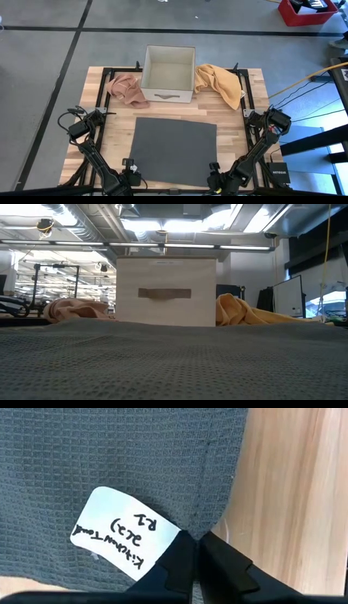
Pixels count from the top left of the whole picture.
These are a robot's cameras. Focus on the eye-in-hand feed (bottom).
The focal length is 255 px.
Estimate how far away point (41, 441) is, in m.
0.116
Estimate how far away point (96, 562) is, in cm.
12.4
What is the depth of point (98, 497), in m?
0.119
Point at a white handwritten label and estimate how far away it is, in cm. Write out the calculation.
Location: (122, 538)
Opposite edges: (107, 559), (141, 502)
Span in the image = sqrt((141 - 107)^2 + (559 - 502)^2) = 66 px
True span: about 3.2 cm
Distance = focal length * true span / span in the image = 255 * 3.2 / 66 = 12.4 cm
